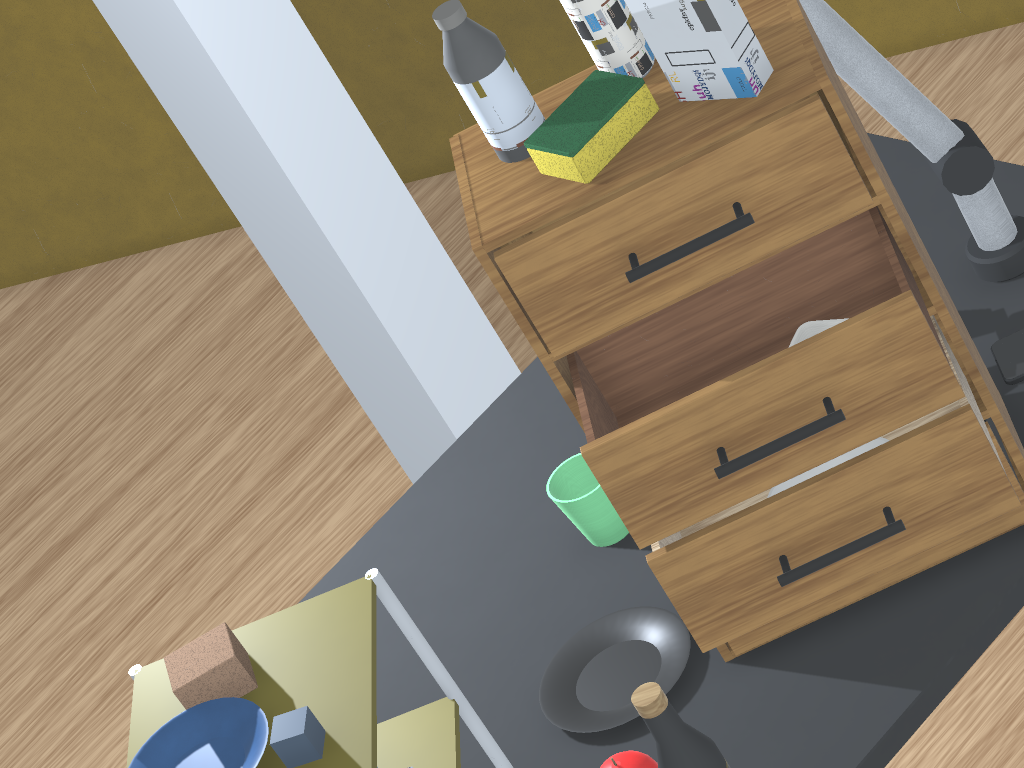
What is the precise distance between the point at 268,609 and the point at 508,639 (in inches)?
76.76

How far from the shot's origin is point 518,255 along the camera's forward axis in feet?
9.989

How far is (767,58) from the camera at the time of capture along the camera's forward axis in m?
3.029

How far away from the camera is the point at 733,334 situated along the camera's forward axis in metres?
3.207

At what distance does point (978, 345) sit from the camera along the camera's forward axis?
11.679ft

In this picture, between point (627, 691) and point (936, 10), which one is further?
point (936, 10)

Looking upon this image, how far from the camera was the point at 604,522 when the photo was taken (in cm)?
357.3

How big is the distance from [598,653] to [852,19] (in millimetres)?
2562

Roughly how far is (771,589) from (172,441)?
3.004 metres

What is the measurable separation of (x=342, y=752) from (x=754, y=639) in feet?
1.843

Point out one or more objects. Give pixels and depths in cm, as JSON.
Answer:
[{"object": "cube", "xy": [297, 737], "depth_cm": 294.3}, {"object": "plate", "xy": [613, 668], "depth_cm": 343.5}]

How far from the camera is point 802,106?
2.994 m

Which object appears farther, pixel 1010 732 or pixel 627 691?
pixel 1010 732

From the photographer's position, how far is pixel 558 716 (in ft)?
11.169

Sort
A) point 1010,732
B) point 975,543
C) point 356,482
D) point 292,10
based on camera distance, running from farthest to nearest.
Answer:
point 356,482 > point 292,10 > point 1010,732 > point 975,543

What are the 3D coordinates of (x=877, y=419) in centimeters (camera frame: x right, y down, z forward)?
(33.8, 3.3, 302.3)

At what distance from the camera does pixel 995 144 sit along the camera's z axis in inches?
216.06

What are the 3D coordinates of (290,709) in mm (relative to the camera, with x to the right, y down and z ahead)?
(-206, 302, 3034)
